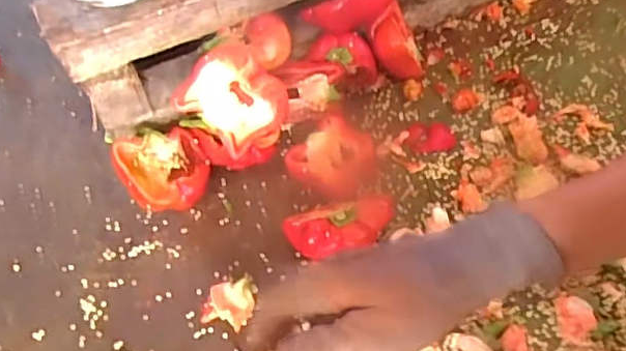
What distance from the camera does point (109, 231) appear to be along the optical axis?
58.7 centimetres

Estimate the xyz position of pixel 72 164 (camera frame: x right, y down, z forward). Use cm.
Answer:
(-25.4, -1.2, 63.3)

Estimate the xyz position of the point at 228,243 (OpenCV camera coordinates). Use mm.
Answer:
(-81, 66, 574)

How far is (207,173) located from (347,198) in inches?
5.62

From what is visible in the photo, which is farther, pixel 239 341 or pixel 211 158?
pixel 211 158

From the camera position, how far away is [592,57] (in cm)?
67.0

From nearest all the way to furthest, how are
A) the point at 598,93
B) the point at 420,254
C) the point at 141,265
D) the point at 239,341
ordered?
the point at 420,254 < the point at 239,341 < the point at 141,265 < the point at 598,93

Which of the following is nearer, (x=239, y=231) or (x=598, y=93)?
(x=239, y=231)

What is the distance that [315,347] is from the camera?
0.307 meters

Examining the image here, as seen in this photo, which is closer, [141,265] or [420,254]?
[420,254]

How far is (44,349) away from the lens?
1.721 ft

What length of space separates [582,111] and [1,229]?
2.001 feet

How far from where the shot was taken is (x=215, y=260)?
1.841 feet

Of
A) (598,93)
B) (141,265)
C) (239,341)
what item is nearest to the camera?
(239,341)

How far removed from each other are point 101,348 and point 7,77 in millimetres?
383

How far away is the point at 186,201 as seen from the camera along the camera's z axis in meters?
0.563

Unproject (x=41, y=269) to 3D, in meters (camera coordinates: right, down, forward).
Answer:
(-0.256, 0.089, 0.570)

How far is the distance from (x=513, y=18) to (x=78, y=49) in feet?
1.661

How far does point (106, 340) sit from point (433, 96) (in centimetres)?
40.7

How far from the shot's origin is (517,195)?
22.13 inches

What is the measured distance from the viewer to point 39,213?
0.606m

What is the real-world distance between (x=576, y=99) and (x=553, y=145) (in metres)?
0.074

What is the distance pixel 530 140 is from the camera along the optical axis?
583 millimetres
